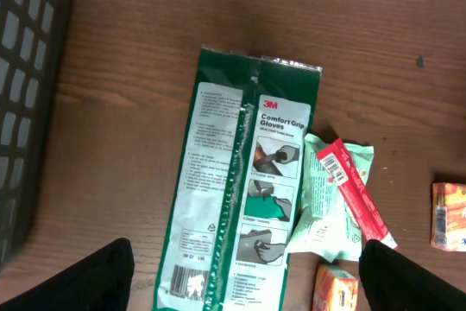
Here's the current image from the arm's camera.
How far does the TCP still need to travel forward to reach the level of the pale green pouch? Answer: 15.2 centimetres.
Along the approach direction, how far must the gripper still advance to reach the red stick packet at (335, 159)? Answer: 18.4 centimetres.
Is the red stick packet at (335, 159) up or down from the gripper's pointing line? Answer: Down.
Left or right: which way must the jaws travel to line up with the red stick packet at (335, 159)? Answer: Right.
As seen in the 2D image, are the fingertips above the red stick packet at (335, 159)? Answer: No.
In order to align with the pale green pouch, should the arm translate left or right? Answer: Right.
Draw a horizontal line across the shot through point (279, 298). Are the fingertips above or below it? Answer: Above.
